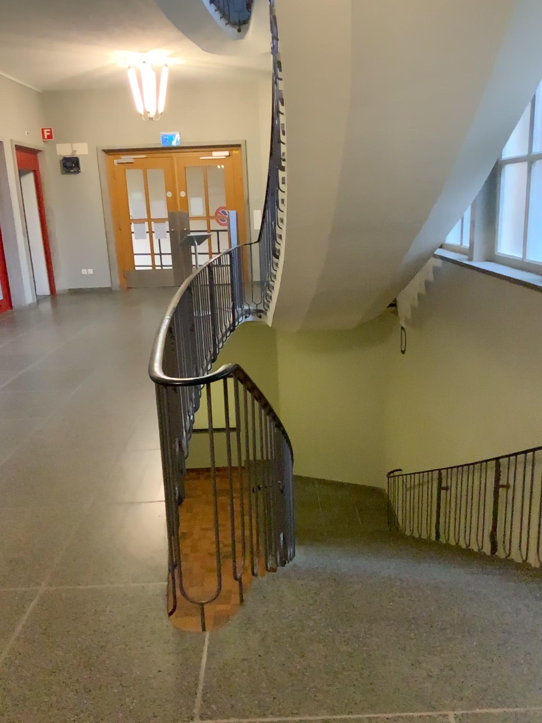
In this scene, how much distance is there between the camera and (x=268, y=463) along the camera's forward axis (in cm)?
314

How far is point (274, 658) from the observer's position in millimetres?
1928

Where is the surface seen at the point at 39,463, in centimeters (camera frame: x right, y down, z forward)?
(-135, 64, 352)

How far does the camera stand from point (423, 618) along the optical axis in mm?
2070

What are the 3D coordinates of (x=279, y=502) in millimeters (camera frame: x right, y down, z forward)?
(52, 797, 3193)

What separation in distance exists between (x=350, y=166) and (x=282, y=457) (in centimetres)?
209

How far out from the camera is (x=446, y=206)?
191 inches

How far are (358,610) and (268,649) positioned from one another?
14.3 inches

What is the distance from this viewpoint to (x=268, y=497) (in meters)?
3.14

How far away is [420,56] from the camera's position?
3.17m

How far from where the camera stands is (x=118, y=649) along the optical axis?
6.53ft

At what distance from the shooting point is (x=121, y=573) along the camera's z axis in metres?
2.40

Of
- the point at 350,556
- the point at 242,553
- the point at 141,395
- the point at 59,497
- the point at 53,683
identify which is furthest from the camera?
the point at 141,395

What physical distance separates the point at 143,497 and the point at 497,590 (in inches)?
66.4

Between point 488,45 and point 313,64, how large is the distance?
917mm

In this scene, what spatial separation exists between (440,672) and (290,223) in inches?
143

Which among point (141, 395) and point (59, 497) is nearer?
point (59, 497)

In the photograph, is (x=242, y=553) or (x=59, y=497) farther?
(x=59, y=497)

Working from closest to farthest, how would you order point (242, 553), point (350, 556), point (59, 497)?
1. point (242, 553)
2. point (59, 497)
3. point (350, 556)

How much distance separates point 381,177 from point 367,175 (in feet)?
0.37

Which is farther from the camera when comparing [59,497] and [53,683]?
[59,497]

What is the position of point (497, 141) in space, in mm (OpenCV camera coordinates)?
(1531, -1431, 4031)

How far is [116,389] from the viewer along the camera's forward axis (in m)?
4.76
